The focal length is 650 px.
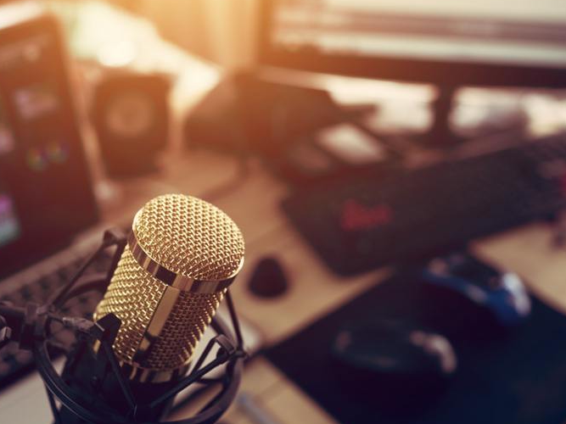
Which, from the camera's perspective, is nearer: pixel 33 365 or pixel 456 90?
pixel 33 365

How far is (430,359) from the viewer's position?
644mm

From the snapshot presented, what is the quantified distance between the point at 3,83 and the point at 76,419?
0.46 meters

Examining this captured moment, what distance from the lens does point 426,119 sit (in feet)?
3.84

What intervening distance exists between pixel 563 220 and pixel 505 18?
11.8 inches

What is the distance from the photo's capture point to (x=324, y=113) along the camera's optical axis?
3.50ft

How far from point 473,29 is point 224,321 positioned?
71 centimetres

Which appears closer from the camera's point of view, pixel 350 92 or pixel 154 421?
pixel 154 421

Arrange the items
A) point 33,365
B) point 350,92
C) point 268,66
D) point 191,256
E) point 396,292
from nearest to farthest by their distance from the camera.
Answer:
point 191,256
point 33,365
point 396,292
point 268,66
point 350,92

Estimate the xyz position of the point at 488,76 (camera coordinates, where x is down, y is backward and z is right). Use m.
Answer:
(-0.20, -0.98, 0.30)

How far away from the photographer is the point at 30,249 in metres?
0.80

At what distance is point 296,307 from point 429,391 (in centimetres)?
19

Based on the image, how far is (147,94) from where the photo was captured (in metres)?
0.94

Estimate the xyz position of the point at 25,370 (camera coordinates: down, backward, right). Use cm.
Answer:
(16, -65, -26)

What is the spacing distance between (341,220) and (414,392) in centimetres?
26

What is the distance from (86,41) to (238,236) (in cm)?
97

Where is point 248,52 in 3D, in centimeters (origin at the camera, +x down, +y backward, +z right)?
(-34, -139, -7)

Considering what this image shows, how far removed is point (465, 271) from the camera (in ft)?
2.51

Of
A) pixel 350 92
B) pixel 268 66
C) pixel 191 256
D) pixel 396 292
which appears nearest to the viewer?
pixel 191 256

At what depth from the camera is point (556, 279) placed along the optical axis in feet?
2.77

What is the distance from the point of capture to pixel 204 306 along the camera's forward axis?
0.34 metres

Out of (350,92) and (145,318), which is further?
(350,92)

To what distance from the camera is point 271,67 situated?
37.8 inches
